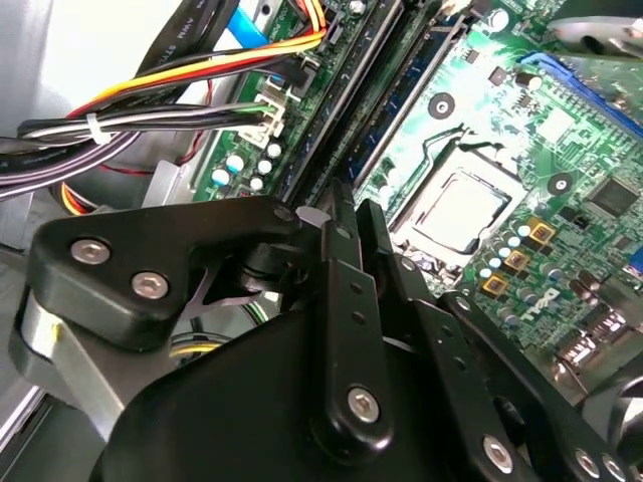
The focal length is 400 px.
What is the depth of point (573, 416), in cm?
9.2
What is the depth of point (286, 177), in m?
0.179
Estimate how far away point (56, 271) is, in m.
0.067
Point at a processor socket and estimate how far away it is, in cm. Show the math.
Pixel: (465, 200)
Opposite edges: (425, 253), (492, 162)
Apparent size = √((492 − 425)² + (253 − 162)²) = 113 px
Actual size ≈ 5.5 cm
Depth = focal length × actual size / apparent size = 400 × 5.5 / 113 = 19.5 cm
